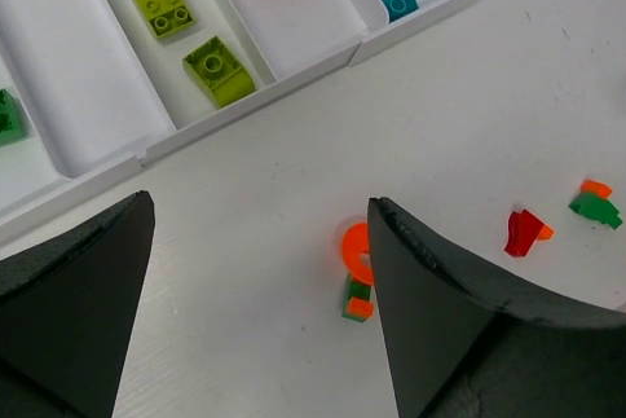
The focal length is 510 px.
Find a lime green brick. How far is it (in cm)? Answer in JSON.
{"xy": [212, 66], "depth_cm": 37.9}
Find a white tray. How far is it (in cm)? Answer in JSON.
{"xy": [38, 18], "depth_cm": 38.1}
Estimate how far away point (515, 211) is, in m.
0.40
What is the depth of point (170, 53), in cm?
38.8
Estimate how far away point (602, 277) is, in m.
0.40
